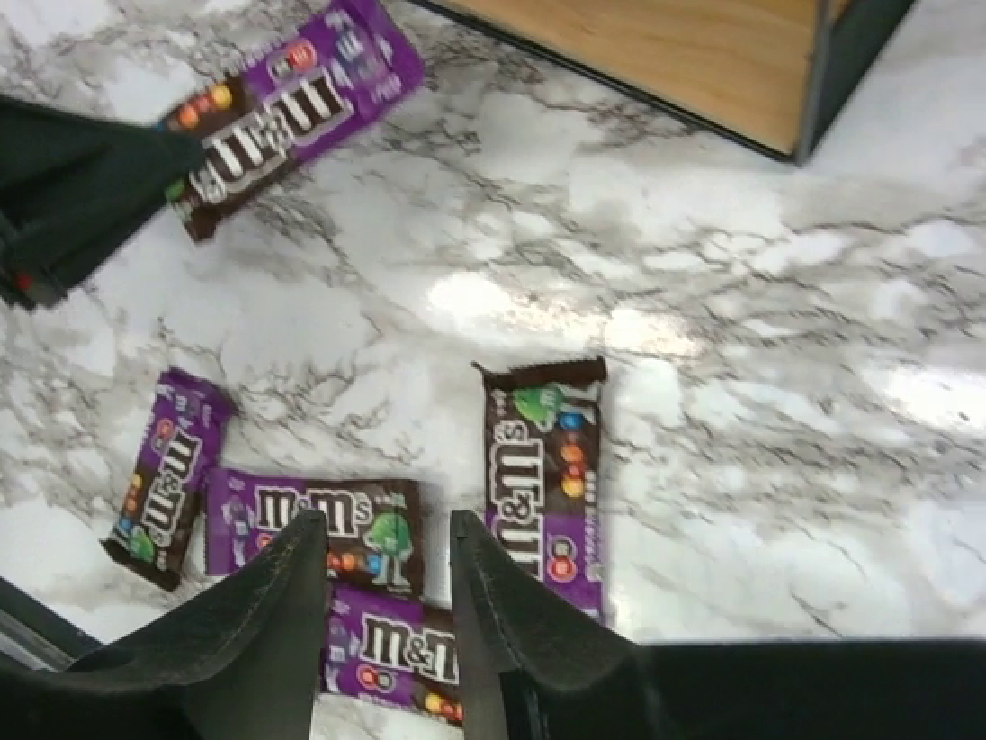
[request] Would shoving the wooden board at [727, 62] rightward bring it closer to the middle of the picture?
[reply] No.
[request] If we cropped this photo down to only its left half, would the packet at [324, 81] still be in it?
[reply] Yes.
[request] If only the right half of the picture were blacked out, would the wooden board at [727, 62] be mostly blacked out too?
[reply] Yes.
